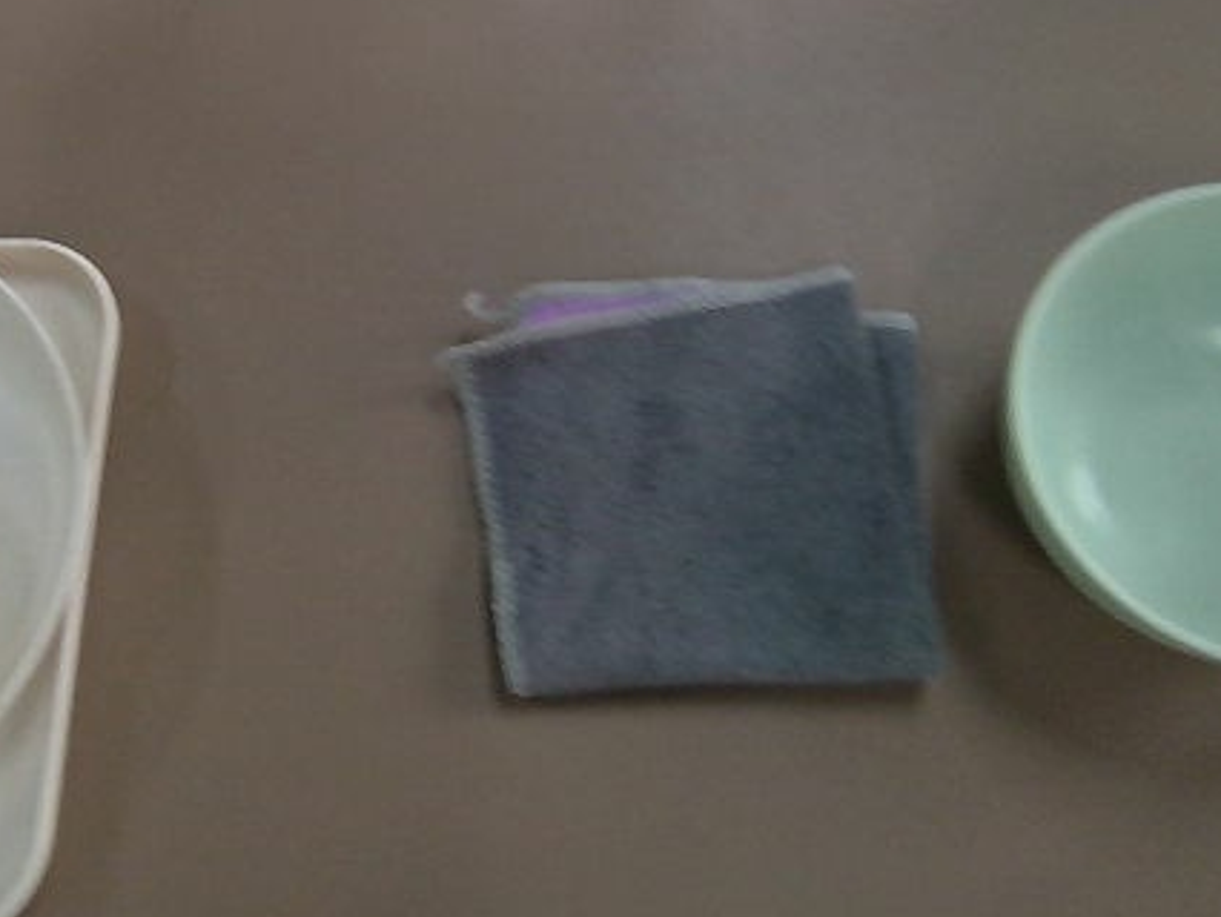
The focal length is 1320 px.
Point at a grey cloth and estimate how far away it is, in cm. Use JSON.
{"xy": [697, 445], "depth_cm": 39.7}
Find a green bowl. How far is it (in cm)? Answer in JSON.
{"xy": [1176, 382], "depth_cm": 38.4}
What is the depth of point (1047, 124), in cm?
43.1
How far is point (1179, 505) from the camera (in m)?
0.377
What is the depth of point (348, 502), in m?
0.410
